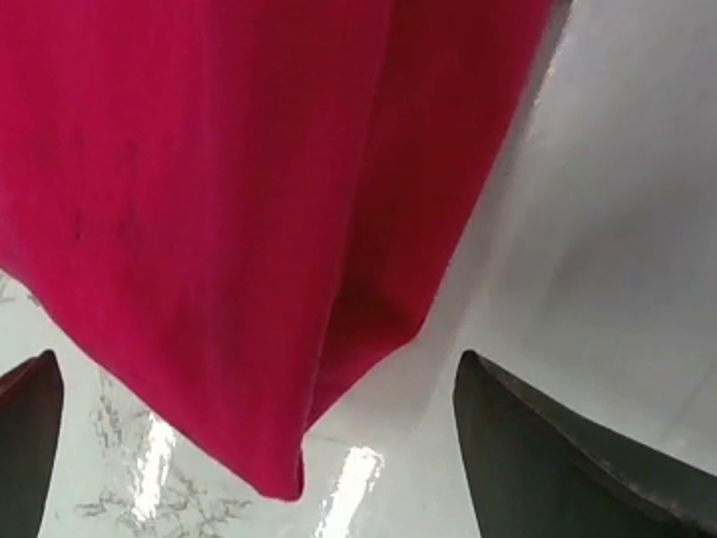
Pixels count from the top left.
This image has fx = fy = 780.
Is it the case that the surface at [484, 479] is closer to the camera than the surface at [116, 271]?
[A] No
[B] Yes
B
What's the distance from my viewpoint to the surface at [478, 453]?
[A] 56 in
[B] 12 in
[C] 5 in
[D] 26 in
C
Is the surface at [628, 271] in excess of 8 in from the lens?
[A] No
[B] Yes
A
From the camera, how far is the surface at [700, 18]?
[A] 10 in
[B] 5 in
B
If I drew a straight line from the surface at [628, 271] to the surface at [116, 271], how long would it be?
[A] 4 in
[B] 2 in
A
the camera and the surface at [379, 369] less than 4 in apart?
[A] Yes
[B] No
B
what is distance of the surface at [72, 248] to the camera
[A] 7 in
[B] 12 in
A
